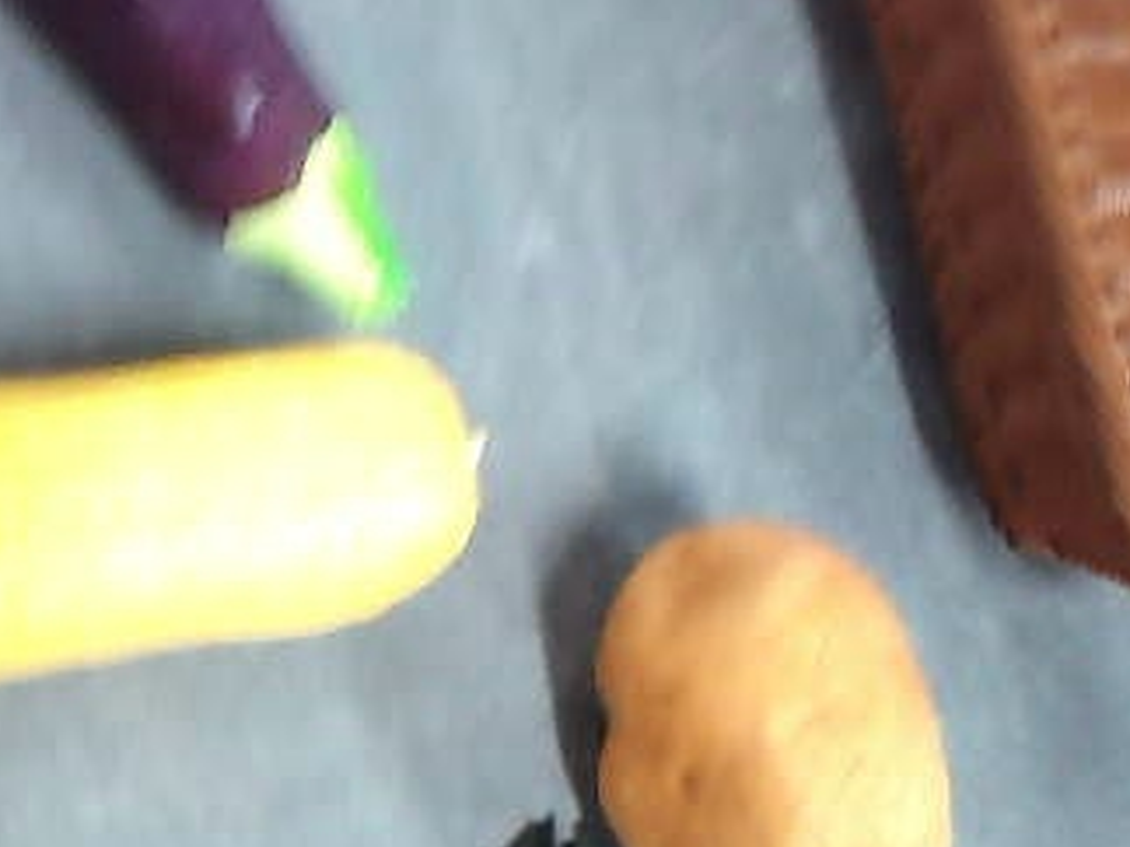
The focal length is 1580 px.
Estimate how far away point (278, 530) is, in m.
0.232
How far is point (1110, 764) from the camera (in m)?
0.415
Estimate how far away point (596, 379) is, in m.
0.330
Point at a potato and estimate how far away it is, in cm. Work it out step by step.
Pixel: (774, 764)
Opposite edges: (596, 775), (949, 775)
Apparent size = 949 - 596 = 353 px
Real size ≈ 6.5 cm
Distance from the camera = focal length × real size / apparent size = 1580 × 6.5 / 353 = 29.1 cm
